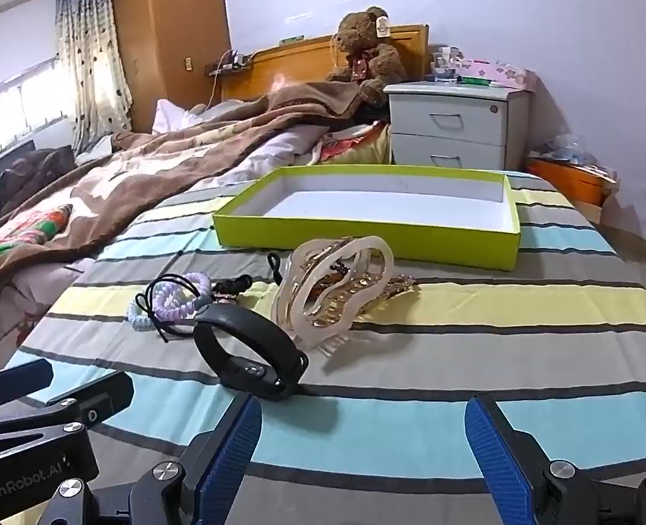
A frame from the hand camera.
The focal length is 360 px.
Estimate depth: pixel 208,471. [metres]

0.073 metres

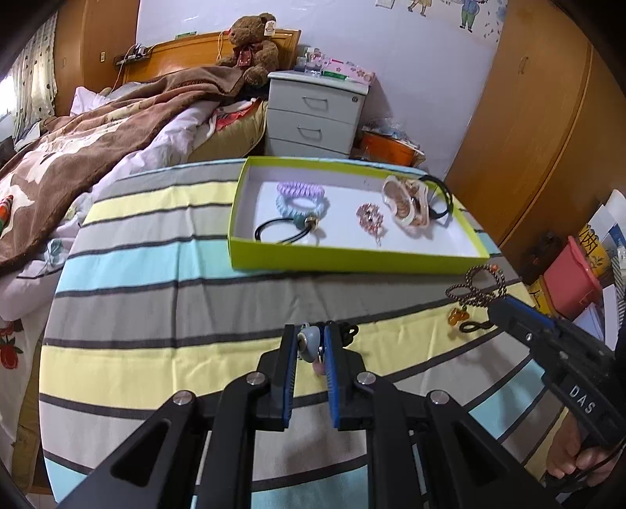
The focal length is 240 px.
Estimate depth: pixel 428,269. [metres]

0.224 metres

